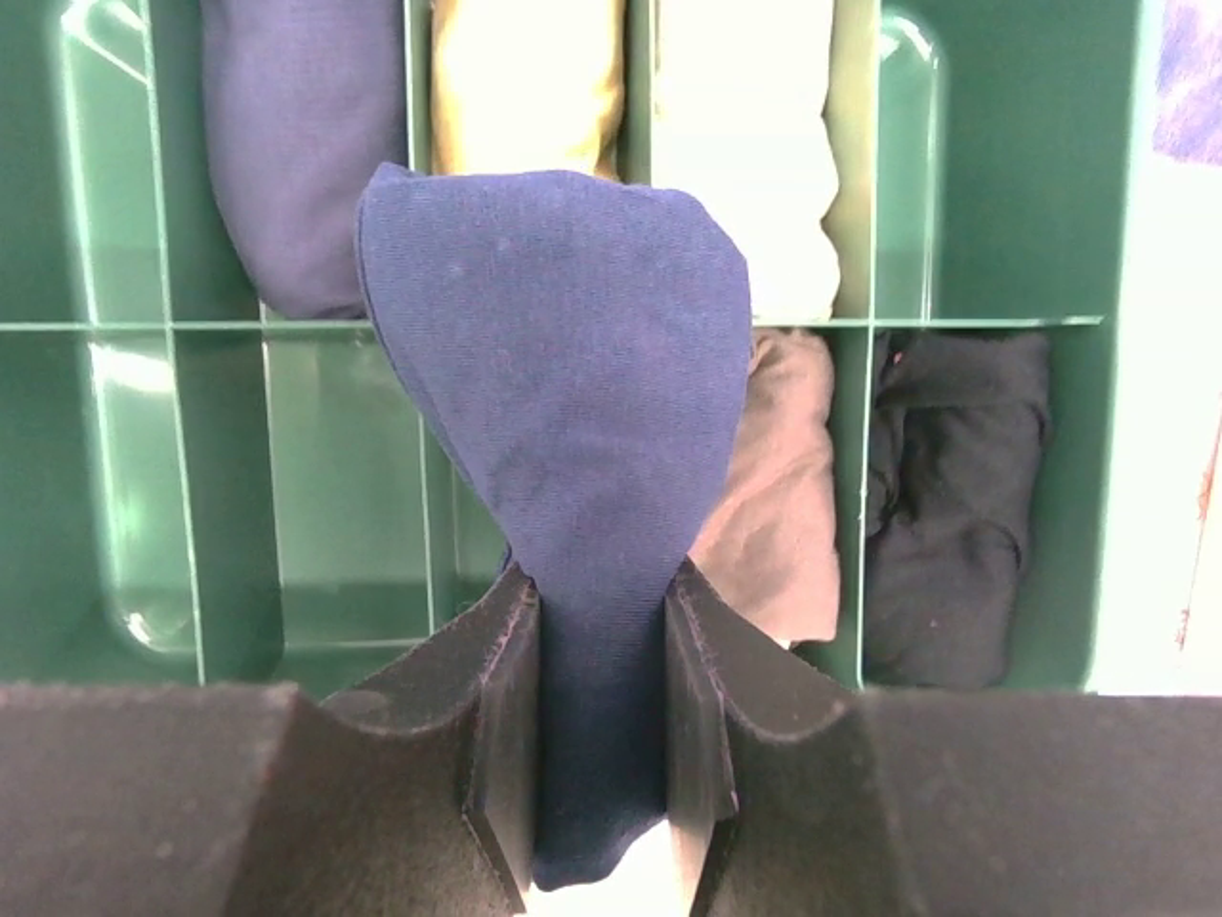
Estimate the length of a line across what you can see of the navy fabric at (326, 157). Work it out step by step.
Physical size ≈ 5.0 cm
Endpoints: (210, 160), (405, 156)
Size in pixels = √((405 − 210)² + (160 − 156)²) = 195 px
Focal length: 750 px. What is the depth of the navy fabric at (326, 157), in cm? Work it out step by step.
Depth = focal length × physical size ÷ size in pixels = 750 × 5.0 ÷ 195 = 19.2 cm
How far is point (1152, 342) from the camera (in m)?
0.284
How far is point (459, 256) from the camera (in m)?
0.119
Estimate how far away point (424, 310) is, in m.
0.119
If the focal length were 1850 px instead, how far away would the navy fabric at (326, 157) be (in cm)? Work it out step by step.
Depth = focal length × physical size ÷ size in pixels = 1850 × 5.0 ÷ 195 = 47.4 cm
